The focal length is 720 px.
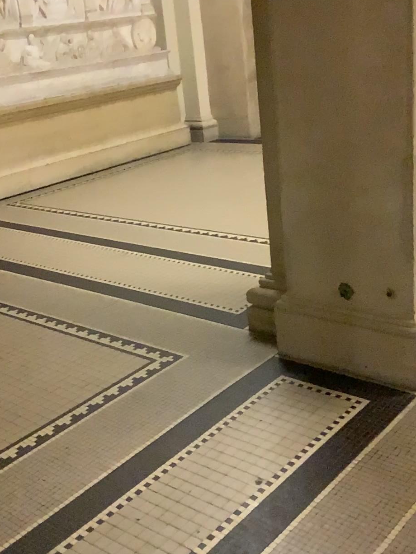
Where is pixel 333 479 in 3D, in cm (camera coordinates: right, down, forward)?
(38, 61, 217)

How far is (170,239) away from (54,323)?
128 cm

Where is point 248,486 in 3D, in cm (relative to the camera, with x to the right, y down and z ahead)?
(12, 63, 219)

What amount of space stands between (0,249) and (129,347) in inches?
75.3

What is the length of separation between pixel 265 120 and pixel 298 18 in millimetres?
523

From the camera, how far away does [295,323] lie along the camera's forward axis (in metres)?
2.84

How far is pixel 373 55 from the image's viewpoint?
233cm

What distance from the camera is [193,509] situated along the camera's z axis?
2.11 meters

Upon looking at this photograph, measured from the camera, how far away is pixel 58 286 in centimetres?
405

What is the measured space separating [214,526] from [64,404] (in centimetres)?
96

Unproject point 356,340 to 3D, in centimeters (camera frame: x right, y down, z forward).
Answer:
(56, 24, 270)

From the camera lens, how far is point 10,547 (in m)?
2.03

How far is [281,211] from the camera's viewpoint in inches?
111

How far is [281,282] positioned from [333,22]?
1024 mm

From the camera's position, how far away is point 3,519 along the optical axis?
2150mm

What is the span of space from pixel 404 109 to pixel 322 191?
1.44 feet

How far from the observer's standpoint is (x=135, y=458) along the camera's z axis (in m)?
2.39

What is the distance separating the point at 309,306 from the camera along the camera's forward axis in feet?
9.22
